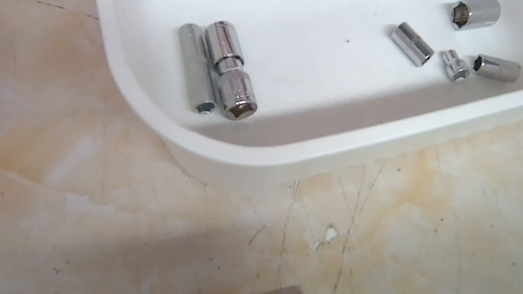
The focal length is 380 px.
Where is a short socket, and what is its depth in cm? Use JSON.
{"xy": [475, 13], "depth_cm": 23.8}
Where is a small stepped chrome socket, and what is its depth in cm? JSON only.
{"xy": [223, 43], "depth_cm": 19.0}
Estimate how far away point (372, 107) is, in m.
0.210
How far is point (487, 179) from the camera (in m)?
0.208
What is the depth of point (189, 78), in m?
0.187
